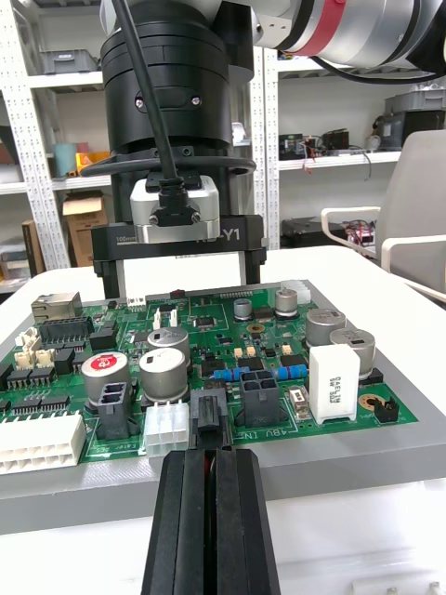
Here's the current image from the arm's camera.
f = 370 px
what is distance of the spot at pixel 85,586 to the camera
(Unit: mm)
121 mm
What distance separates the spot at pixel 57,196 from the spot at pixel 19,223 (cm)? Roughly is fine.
46 cm
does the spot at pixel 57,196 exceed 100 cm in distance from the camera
yep
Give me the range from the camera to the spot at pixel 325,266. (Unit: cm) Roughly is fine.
74 cm
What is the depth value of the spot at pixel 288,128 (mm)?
2624 mm
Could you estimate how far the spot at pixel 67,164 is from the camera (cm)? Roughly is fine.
230 cm
